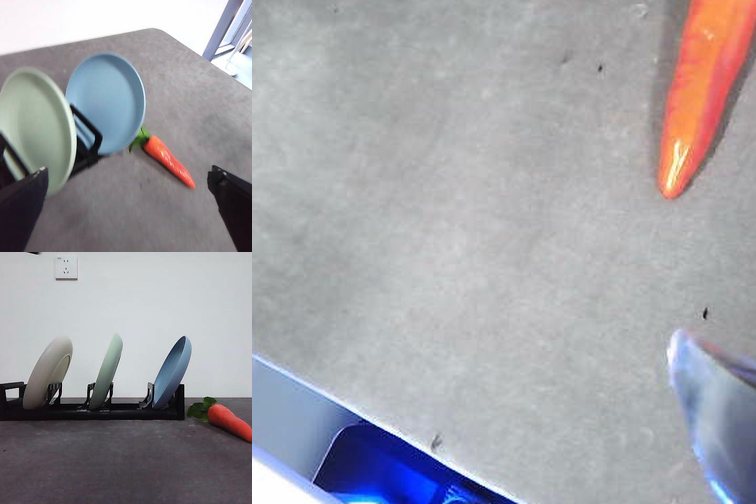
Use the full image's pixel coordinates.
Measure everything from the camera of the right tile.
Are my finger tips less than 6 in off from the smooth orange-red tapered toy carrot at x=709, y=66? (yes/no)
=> No.
